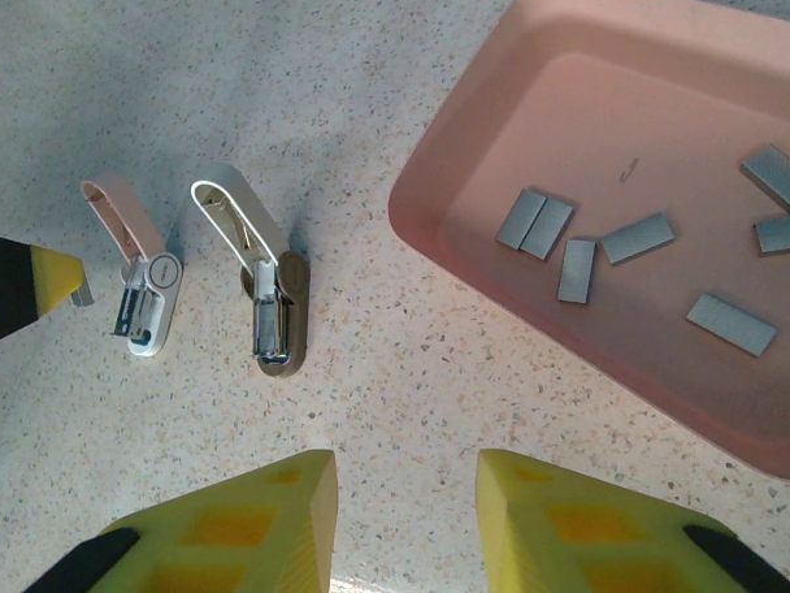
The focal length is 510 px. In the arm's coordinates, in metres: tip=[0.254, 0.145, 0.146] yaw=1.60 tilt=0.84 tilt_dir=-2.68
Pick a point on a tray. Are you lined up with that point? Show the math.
Tray: pixel (481, 99)
Spot straight below the gripper: (543, 452)
Error right in the picture: about -0.009 m
Error up in the picture: about 0.152 m
Picture right, in the arm's axes = (cos(yaw), sin(yaw)) = (cos(1.60), sin(1.60)) = (-0.029, 1.000)
Picture up, in the arm's axes = (-sin(yaw), cos(yaw)) = (-1.000, -0.029)
Move = error right * picture right + error up * picture up = -0.009 * (-0.029, 1.000) + 0.152 * (-1.000, -0.029) = (-0.152, -0.013) m
Target = tip + move = (0.254, 0.145) + (-0.152, -0.013) = (0.102, 0.132) m
Distance to move = sqrt((-0.152)^2 + (-0.013)^2) = 0.153 m
Lined up (within 0.02 m)? 0.153 >= 0.02, so no
